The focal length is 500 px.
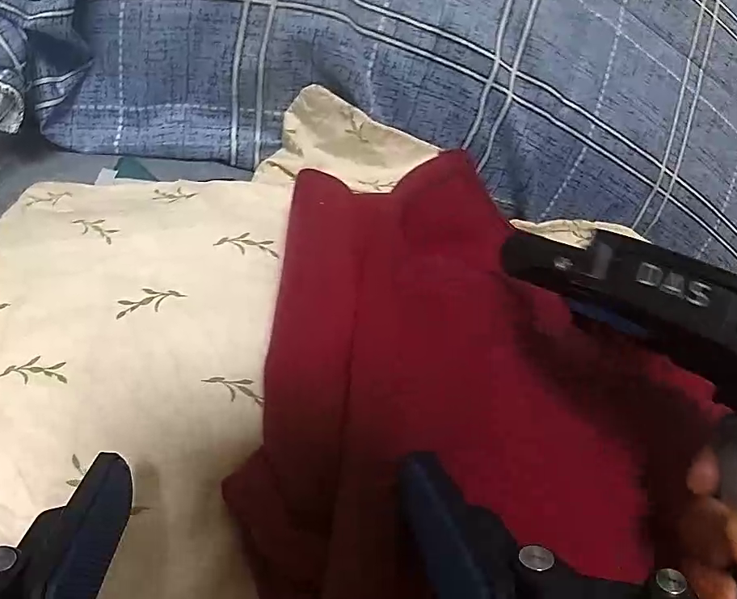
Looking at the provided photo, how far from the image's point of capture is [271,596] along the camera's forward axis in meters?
0.117

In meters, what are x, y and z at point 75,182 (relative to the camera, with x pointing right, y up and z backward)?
(-0.158, 0.068, -0.241)

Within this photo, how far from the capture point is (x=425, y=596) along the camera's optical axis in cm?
11.0

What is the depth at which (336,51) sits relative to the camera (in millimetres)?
257

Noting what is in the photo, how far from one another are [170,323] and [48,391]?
0.164 ft

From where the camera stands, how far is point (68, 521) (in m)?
0.074

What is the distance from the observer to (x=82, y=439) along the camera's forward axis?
0.129 metres

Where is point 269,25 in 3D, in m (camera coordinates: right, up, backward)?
(-0.047, 0.151, -0.246)

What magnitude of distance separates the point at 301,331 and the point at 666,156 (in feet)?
1.010

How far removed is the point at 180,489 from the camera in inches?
5.08

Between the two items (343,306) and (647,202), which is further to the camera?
(647,202)

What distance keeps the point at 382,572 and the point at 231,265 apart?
0.131 metres

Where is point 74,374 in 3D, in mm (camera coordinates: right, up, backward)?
(-95, -24, -144)

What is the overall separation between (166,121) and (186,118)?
0.012 m

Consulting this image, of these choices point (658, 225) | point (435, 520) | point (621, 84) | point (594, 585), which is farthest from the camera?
point (658, 225)

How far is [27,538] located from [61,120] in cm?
26.6

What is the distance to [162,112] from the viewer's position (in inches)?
10.72

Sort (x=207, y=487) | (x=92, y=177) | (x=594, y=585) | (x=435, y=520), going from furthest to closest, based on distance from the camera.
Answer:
1. (x=92, y=177)
2. (x=207, y=487)
3. (x=435, y=520)
4. (x=594, y=585)

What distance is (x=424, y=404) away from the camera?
150mm

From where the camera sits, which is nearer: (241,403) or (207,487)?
(207,487)

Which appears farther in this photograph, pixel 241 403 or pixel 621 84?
pixel 621 84

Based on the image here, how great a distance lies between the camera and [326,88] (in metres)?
0.268

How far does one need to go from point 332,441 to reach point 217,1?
0.768 ft
